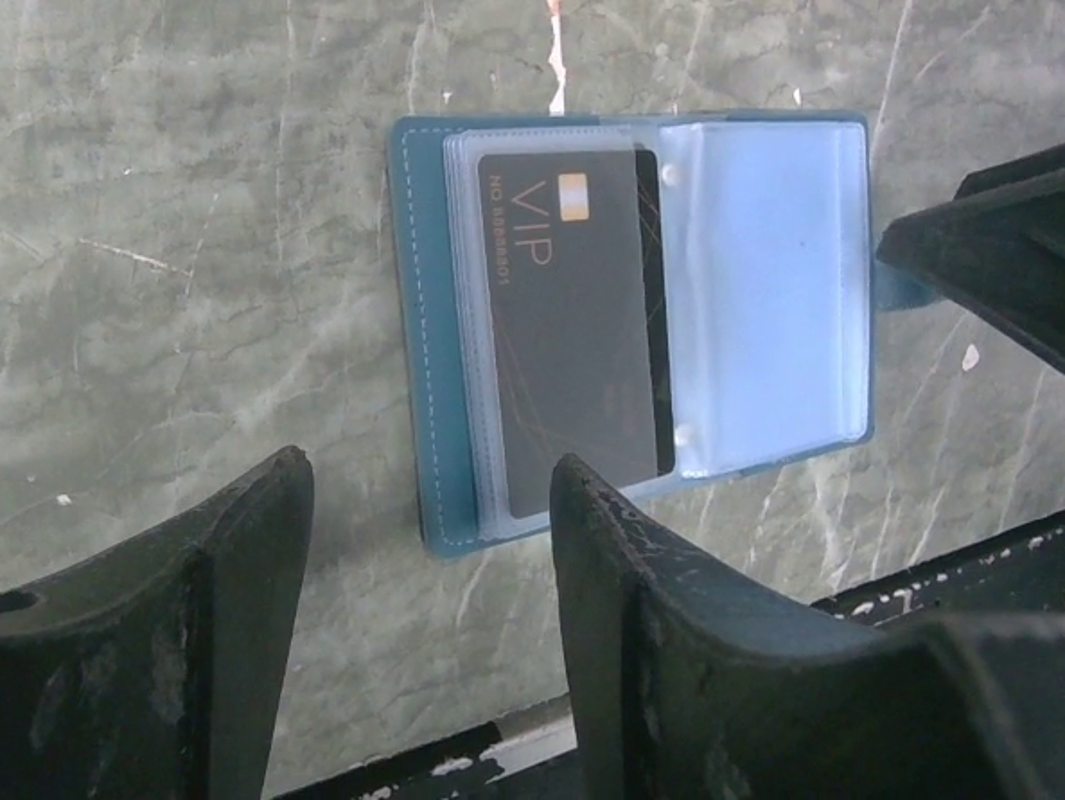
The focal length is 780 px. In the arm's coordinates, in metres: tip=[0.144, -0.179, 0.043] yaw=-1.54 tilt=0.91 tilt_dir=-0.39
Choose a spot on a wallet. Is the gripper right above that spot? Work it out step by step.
Wallet: pixel (634, 250)
Where the gripper would land: (360, 435)
Offset right in the picture ≈ 0.068 m
Offset up in the picture ≈ 0.045 m
Picture right, in the arm's axes = (cos(yaw), sin(yaw)) = (cos(-1.54), sin(-1.54)) = (0.031, -1.000)
Picture up, in the arm's axes = (-sin(yaw), cos(yaw)) = (1.000, 0.031)
Move = offset right × picture right + offset up × picture up = 0.068 × (0.031, -1.000) + 0.045 × (1.000, 0.031) = (0.047, -0.067) m
Goal = tip + move = (0.144, -0.179) + (0.047, -0.067) = (0.191, -0.246) m
Length of the move = √(0.047² + (-0.067)²) = 0.082 m
Lined up (within 0.02 m)? 0.082 ≥ 0.02, so no
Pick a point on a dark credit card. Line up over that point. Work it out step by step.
Dark credit card: pixel (566, 202)
Where the gripper would land: (360, 435)
Offset right in the picture ≈ 0.048 m
Offset up in the picture ≈ 0.056 m
Picture right, in the arm's axes = (cos(yaw), sin(yaw)) = (cos(-1.54), sin(-1.54)) = (0.031, -1.000)
Picture up, in the arm's axes = (-sin(yaw), cos(yaw)) = (1.000, 0.031)
Move = offset right × picture right + offset up × picture up = 0.048 × (0.031, -1.000) + 0.056 × (1.000, 0.031) = (0.057, -0.046) m
Goal = tip + move = (0.144, -0.179) + (0.057, -0.046) = (0.201, -0.225) m
Length of the move = √(0.057² + (-0.046)²) = 0.073 m
Lined up to begin with (within 0.02 m)? 0.073 ≥ 0.02, so no
